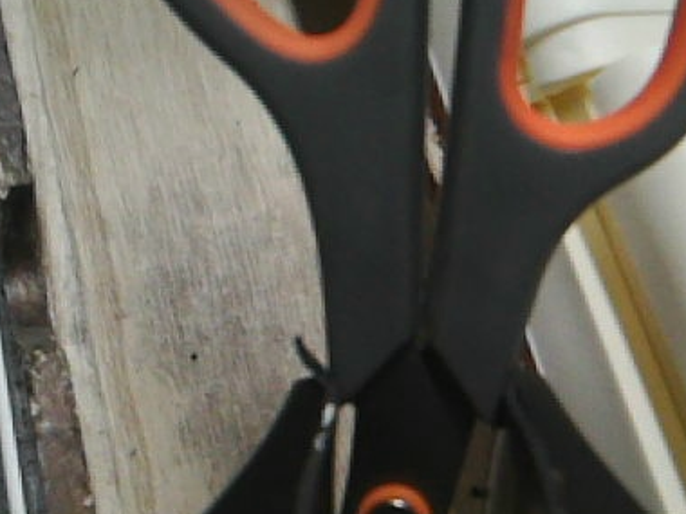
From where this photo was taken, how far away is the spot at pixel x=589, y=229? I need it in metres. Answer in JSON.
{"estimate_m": 0.216}
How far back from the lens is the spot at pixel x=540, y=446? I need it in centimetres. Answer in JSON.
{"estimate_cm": 9.2}
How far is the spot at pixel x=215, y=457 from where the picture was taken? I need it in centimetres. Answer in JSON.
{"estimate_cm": 27.7}
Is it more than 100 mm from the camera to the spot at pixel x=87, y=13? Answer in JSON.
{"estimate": true}
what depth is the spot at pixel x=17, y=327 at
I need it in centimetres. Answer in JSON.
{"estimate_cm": 21.9}
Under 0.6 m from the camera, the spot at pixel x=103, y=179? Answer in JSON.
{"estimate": true}
